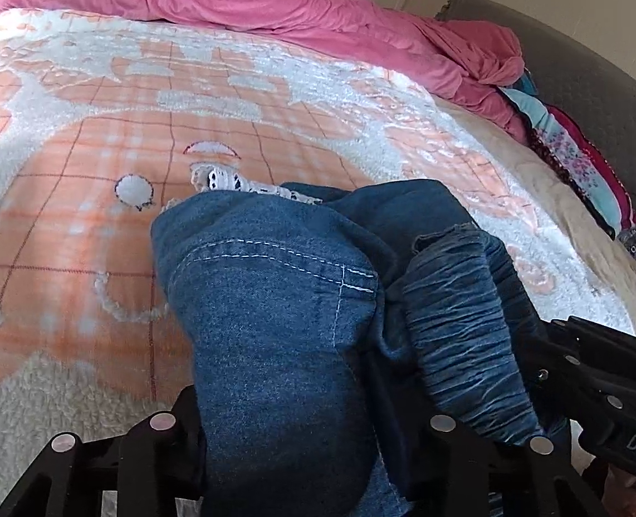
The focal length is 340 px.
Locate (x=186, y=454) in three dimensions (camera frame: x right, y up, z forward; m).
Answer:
(-0.030, -0.045, 0.065)

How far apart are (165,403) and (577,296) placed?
1.322 ft

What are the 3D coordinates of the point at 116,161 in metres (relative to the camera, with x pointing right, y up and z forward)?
(-0.137, 0.069, 0.200)

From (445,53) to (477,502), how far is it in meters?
1.252

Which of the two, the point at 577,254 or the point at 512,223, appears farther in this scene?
the point at 577,254

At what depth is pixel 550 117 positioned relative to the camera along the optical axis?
0.916 metres

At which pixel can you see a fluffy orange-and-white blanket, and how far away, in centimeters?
[78, 171], 18.0 centimeters

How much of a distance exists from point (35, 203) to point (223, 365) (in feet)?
0.545

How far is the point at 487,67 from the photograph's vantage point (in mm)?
913

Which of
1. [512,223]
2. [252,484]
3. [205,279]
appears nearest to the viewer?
[252,484]

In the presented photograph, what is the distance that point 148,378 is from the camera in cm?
11.9

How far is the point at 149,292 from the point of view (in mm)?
145

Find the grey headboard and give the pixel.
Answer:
[635, 104]

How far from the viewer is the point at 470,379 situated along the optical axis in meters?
0.092

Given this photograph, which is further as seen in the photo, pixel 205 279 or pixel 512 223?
pixel 512 223

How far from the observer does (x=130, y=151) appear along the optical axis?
211mm

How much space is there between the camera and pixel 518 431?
8.2cm

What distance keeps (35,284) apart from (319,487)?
0.148 metres

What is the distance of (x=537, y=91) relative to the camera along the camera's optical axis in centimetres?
123.1
